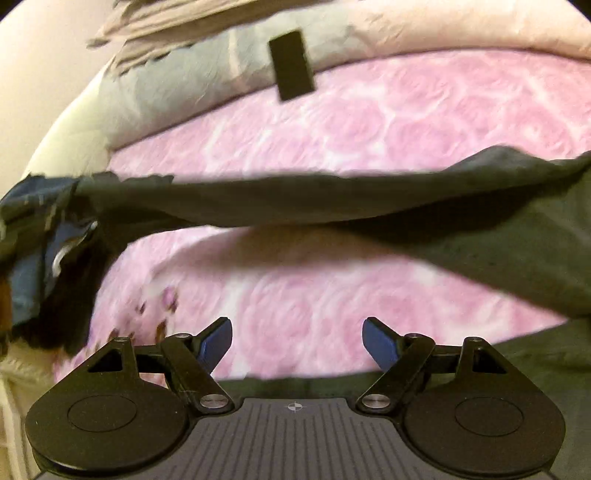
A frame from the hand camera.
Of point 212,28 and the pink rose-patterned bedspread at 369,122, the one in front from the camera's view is the pink rose-patterned bedspread at 369,122.
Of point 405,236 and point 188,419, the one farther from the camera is point 405,236.
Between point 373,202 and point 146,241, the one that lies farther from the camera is point 146,241.
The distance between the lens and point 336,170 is 33cm.
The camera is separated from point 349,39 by 38cm.
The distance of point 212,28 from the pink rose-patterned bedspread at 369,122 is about 46cm.
